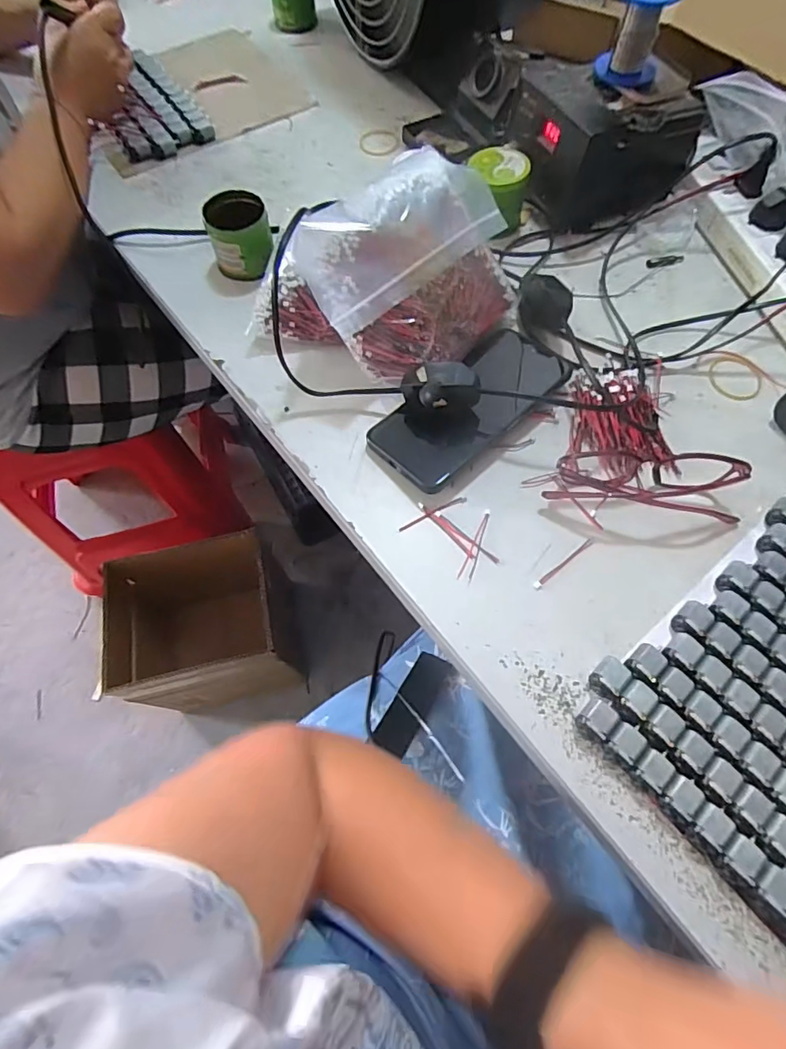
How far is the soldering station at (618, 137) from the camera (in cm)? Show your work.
Edge pixels: (509, 126), (702, 126)
Real size: about 18.7 cm
Size in pixels = 702 - 509 = 193 px
Focal length: about 520 px
Depth = focal length * real size / size in pixels = 520 * 18.7 / 193 = 50.4 cm
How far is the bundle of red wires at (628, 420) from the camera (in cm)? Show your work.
Edge pixels: (565, 457), (675, 457)
Real size: about 8.6 cm
Size in pixels = 675 - 565 = 110 px
Depth = focal length * real size / size in pixels = 520 * 8.6 / 110 = 40.7 cm
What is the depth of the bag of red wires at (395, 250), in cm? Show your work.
Edge pixels: (399, 155), (399, 383)
Real size: about 18.8 cm
Size in pixels = 383 - 155 = 228 px
Depth = focal length * real size / size in pixels = 520 * 18.8 / 228 = 42.9 cm
